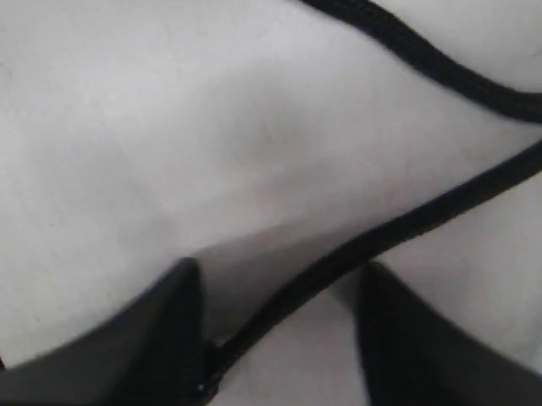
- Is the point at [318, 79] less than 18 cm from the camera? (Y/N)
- Y
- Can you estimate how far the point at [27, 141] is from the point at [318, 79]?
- About 8.7 cm apart.
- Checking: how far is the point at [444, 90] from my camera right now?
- 11.4 cm or so.
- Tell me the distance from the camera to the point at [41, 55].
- It's about 11.9 cm away.
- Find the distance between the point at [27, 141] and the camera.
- Maybe 12.5 cm.
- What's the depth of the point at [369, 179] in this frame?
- It's about 12.1 cm away.
